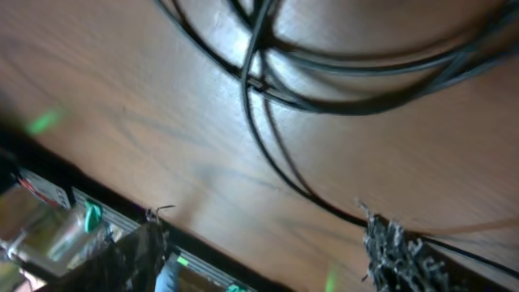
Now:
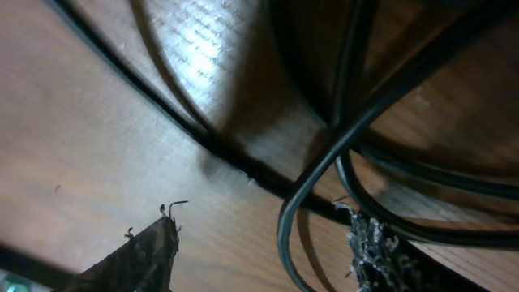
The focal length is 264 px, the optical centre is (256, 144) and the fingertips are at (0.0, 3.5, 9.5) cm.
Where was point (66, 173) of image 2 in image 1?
[130, 94]
